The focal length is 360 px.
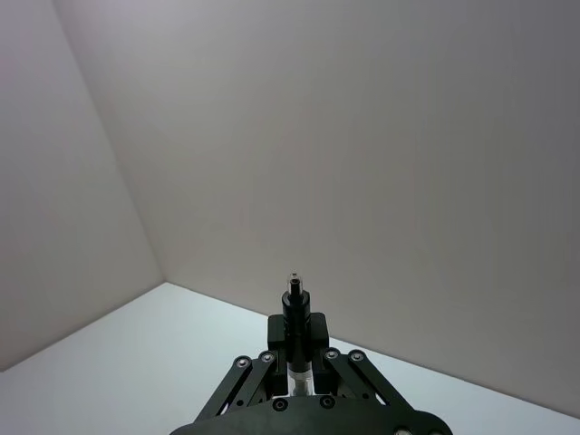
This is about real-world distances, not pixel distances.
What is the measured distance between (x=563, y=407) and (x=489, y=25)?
388 mm

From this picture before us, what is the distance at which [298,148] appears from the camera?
47.5 centimetres

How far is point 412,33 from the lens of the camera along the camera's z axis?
0.322 meters

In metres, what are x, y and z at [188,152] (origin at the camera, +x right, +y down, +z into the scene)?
(-0.180, -0.119, 0.648)

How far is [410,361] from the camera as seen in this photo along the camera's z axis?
499 mm

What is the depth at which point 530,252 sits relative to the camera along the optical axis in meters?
0.334

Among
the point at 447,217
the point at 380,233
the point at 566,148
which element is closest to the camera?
the point at 566,148

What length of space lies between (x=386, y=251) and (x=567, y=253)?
185 mm

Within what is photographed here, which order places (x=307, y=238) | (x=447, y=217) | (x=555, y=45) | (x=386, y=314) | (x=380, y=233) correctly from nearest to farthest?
(x=555, y=45)
(x=447, y=217)
(x=380, y=233)
(x=386, y=314)
(x=307, y=238)

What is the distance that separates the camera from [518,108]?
292 mm

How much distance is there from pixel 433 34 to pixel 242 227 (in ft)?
1.409

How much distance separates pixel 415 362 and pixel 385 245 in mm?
180

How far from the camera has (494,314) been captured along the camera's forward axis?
38.6 cm

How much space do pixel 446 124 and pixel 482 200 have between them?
0.082m

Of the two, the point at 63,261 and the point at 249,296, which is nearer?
the point at 249,296

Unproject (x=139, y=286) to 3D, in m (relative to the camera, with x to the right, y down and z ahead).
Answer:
(-0.380, 0.176, 0.908)

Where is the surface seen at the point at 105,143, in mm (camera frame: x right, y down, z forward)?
(-421, -172, 819)

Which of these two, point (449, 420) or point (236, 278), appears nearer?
point (449, 420)

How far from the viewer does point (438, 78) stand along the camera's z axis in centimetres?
32.4

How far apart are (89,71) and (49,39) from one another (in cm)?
8.6

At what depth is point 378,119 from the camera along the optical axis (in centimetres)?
38.1

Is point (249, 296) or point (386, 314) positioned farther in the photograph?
point (249, 296)

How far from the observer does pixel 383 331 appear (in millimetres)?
512
